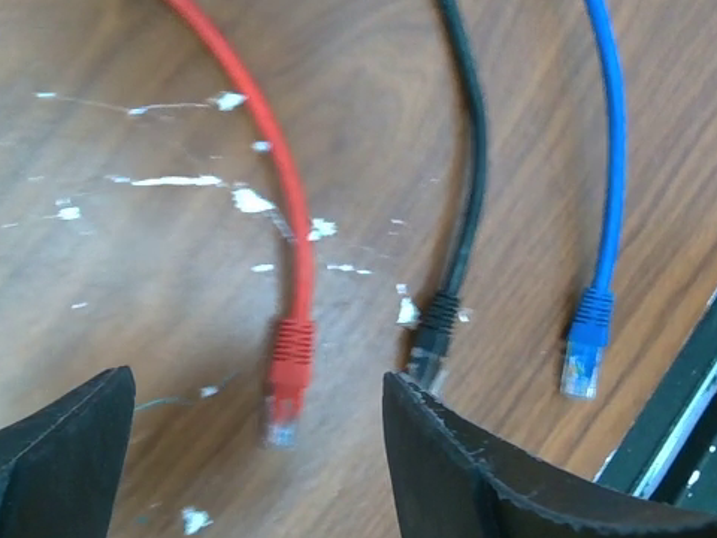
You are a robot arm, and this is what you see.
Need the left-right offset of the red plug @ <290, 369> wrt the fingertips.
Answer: 0.4 in right
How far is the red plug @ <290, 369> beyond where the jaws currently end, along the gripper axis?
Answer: 1.2 in
